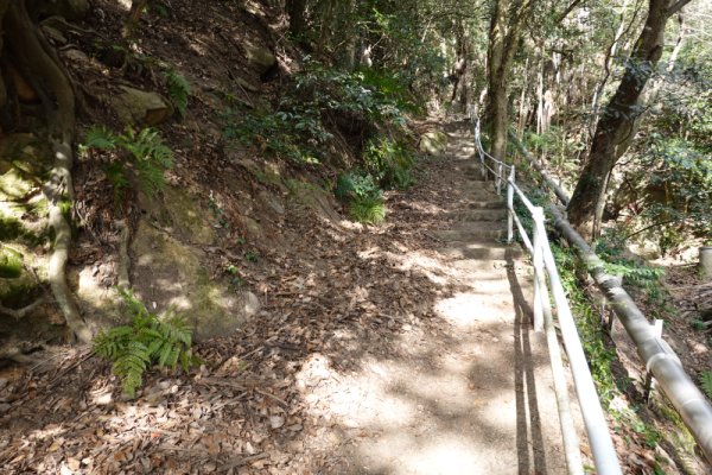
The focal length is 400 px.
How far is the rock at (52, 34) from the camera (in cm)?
488.7
